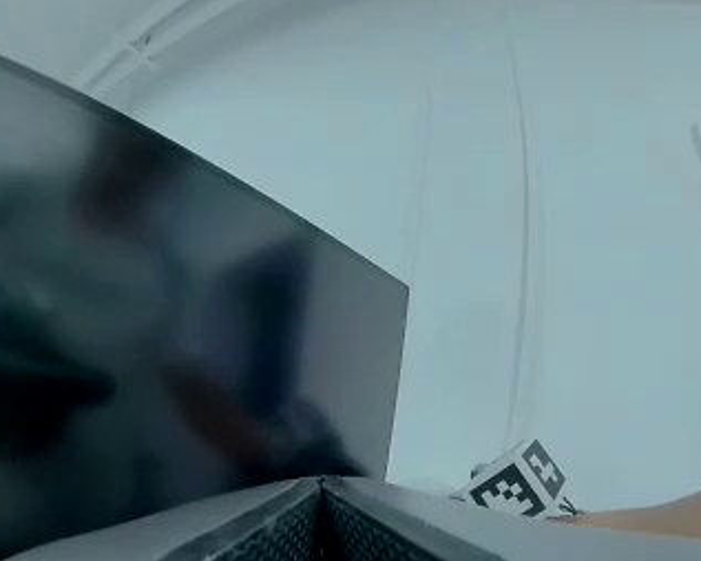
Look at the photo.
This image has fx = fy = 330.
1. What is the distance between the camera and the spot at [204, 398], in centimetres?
17.8
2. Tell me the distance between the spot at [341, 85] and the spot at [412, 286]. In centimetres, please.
91.7
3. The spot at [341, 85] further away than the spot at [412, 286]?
yes
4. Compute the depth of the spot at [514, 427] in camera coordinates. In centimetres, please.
68.6
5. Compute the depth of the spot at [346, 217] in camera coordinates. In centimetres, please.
107.5
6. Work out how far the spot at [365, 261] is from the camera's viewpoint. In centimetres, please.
32.5
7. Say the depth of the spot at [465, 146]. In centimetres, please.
95.7
